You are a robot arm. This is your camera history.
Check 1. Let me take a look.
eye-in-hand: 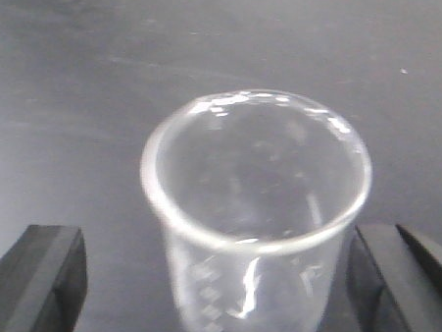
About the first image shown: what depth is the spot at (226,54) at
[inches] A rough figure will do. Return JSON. {"estimate_in": 12}
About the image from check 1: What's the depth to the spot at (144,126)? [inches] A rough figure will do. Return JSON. {"estimate_in": 10}
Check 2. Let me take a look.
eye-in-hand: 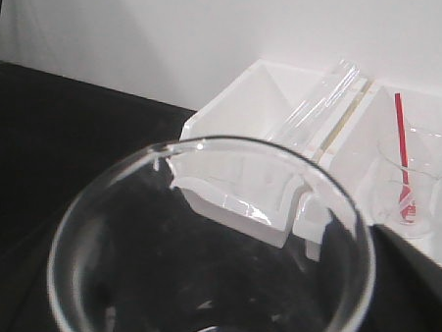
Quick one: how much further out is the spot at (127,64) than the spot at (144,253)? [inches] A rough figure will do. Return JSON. {"estimate_in": 28}
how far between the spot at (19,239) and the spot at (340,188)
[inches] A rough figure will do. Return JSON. {"estimate_in": 22}
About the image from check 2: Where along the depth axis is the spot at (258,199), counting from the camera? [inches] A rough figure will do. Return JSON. {"estimate_in": 5}
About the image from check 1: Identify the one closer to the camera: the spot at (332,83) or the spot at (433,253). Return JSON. {"estimate": "spot at (433,253)"}
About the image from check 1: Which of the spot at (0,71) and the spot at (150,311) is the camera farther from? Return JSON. {"estimate": "spot at (0,71)"}
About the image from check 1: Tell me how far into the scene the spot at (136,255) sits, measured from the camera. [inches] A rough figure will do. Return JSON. {"estimate_in": 8}
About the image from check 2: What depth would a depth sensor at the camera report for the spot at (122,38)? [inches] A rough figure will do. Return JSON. {"estimate_in": 32}
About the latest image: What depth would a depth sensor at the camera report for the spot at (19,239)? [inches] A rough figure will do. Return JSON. {"estimate_in": 23}
